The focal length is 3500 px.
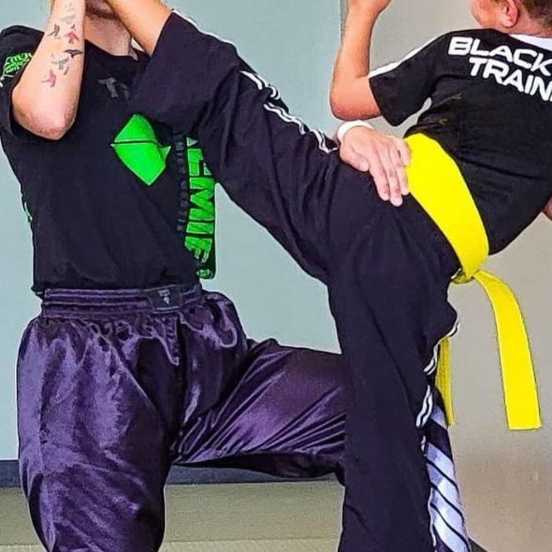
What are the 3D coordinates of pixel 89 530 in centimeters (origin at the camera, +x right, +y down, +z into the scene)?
(-24, 33, 455)

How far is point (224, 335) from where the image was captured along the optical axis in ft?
15.6

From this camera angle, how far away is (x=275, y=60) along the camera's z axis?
954 centimetres

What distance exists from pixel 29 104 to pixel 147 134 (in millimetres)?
290

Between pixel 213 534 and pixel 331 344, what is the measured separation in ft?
6.36

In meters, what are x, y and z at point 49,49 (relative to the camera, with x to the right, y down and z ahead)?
(-0.29, -0.29, 4.50)

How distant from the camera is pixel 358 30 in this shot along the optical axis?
498 cm

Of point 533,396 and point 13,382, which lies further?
point 13,382

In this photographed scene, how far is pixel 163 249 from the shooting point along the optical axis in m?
4.70

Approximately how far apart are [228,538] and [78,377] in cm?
299

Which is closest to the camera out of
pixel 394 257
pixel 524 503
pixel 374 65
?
pixel 394 257

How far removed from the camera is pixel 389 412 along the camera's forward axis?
14.9 ft

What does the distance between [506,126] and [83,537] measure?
76cm

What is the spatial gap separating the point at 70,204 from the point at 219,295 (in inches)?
13.6

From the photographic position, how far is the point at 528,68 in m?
4.57

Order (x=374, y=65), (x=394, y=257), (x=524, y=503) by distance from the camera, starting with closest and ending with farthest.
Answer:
(x=394, y=257) → (x=524, y=503) → (x=374, y=65)

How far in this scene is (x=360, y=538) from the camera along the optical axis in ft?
14.7

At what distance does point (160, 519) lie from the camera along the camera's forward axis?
469 centimetres

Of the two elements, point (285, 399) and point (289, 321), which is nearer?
point (285, 399)

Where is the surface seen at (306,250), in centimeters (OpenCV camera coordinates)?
(4, -3, 461)

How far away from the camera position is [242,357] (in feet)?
15.8

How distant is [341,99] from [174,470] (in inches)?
180

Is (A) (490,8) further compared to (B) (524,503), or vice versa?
(B) (524,503)
